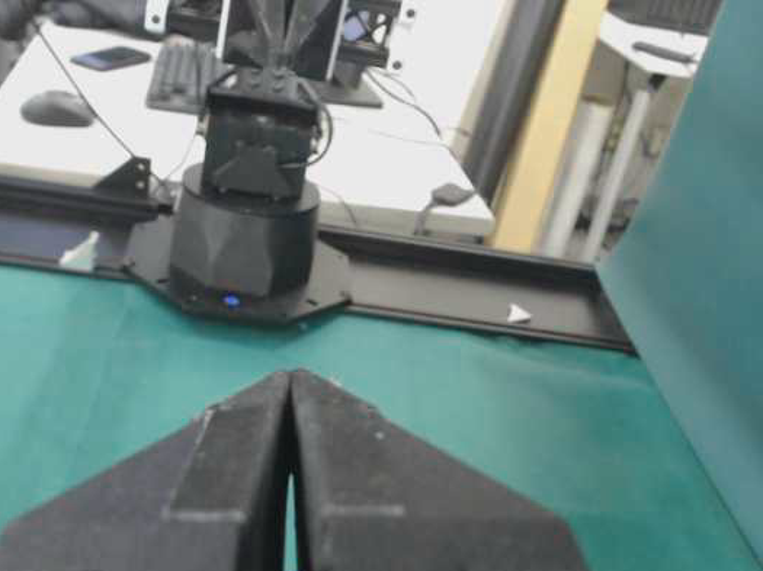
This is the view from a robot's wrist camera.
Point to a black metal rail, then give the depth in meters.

(531, 313), 0.87 metres

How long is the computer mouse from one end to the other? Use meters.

0.08 metres

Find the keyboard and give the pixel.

(175, 73)

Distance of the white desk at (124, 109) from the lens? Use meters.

1.21 metres

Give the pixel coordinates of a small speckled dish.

There isn't a small speckled dish in this view.

